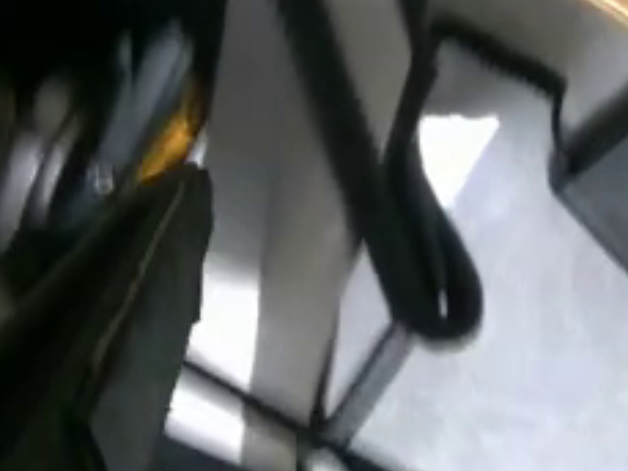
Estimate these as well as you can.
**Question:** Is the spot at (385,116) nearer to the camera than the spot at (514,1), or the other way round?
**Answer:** the spot at (385,116)

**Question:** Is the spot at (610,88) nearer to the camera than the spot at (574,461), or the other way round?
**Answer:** the spot at (610,88)

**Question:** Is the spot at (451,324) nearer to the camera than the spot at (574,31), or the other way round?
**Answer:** the spot at (451,324)

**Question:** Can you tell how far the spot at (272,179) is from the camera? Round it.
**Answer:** 46 cm

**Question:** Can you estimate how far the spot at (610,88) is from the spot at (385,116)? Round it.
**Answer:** 27 cm

